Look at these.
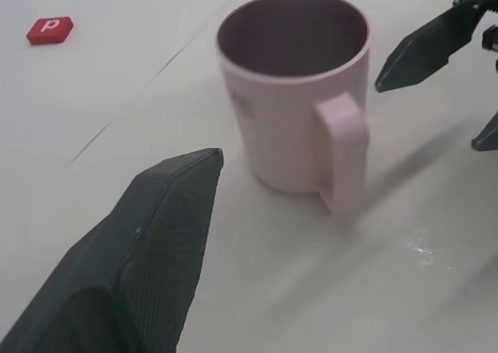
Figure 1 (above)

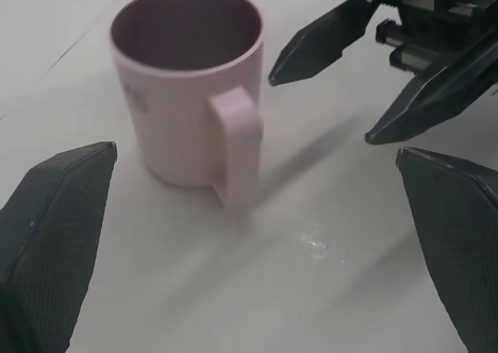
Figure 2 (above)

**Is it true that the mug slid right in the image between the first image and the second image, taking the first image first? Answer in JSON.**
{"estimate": "no"}

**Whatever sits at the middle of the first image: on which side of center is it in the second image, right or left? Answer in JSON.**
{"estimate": "left"}

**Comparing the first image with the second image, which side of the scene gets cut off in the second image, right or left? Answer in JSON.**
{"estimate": "left"}

